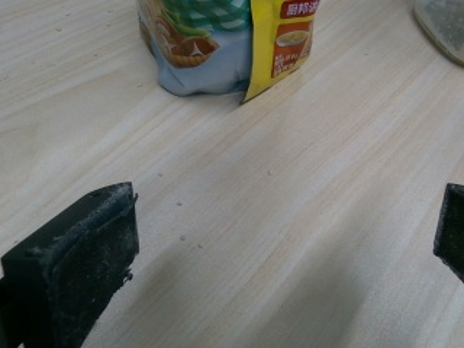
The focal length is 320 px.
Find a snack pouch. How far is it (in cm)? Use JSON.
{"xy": [203, 39], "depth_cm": 11.4}
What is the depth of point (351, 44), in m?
0.183
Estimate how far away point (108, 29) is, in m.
0.166
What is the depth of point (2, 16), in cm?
16.2
